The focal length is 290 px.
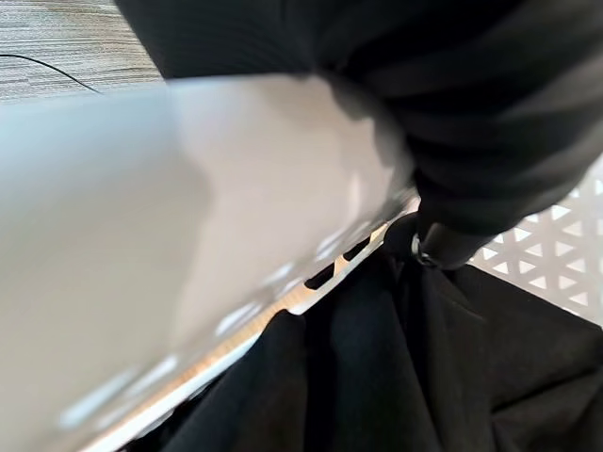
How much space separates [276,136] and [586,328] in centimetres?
17.0

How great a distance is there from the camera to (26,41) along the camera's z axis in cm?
67.7

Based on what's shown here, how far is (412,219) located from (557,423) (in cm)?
12.3

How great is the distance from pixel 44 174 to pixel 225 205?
0.080ft

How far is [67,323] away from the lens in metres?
0.044

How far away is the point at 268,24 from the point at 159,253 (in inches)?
1.72

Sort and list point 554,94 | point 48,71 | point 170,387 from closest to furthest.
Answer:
point 554,94 < point 170,387 < point 48,71

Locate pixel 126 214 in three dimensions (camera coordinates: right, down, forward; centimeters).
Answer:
(-2.7, -0.4, 4.4)

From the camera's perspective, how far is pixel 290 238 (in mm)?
60

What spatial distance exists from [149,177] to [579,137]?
0.071 metres

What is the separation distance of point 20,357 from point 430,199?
0.260 ft

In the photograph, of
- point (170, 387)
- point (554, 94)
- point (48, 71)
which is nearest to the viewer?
point (554, 94)

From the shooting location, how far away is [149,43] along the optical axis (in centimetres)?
5.7

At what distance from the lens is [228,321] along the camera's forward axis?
64mm

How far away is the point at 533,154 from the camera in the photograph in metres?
0.053

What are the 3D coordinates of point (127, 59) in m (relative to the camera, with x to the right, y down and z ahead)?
(-0.483, -0.487, 0.781)

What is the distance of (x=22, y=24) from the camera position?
2.260 feet

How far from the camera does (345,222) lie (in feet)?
0.225

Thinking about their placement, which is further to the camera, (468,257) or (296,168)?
(468,257)

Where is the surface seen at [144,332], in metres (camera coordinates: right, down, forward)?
(-0.029, 0.016, 0.052)

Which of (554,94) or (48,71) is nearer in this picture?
(554,94)

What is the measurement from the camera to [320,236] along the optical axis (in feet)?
0.214

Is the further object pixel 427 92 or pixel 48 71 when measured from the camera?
pixel 48 71
